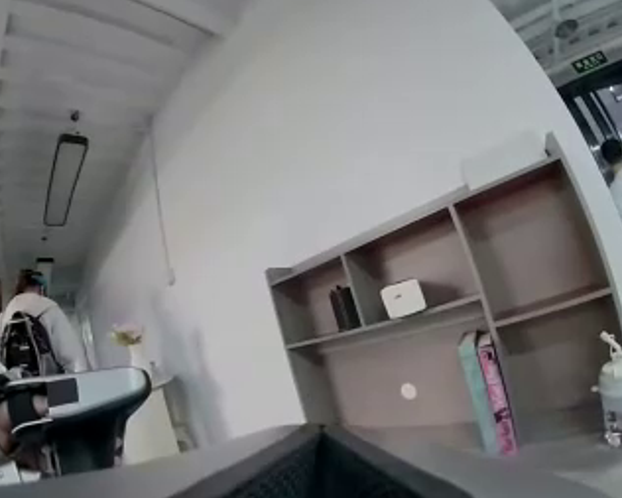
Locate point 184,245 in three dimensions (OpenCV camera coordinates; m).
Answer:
(-0.734, -0.030, 1.659)

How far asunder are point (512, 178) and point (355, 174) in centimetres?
49.0

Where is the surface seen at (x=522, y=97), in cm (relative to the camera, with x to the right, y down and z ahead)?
(52.7, -39.5, 62.1)

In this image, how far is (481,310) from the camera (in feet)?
2.22

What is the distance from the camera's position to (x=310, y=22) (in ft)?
3.58

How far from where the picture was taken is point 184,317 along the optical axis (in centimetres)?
166.8

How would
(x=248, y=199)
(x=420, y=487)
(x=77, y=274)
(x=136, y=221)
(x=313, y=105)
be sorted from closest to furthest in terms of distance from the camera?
1. (x=420, y=487)
2. (x=313, y=105)
3. (x=248, y=199)
4. (x=136, y=221)
5. (x=77, y=274)

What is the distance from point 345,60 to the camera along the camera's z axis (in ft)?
3.20

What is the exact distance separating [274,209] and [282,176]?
13.4 cm

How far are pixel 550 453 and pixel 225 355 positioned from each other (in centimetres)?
134.0

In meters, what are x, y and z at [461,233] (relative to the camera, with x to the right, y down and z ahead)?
(0.324, -0.038, 0.602)

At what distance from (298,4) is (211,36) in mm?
752

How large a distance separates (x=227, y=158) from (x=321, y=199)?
25.23 inches

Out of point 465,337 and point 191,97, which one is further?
point 191,97

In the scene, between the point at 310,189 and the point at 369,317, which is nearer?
the point at 369,317

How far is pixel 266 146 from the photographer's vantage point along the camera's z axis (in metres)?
1.22

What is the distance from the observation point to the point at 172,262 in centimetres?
176.3

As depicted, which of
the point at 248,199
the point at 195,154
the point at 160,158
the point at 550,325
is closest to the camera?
the point at 550,325

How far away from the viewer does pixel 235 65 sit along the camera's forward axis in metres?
1.41

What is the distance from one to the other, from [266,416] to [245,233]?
32.31 inches

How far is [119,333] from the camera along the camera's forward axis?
4.293 ft

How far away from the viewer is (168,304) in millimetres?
1806

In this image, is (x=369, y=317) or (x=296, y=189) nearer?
(x=369, y=317)
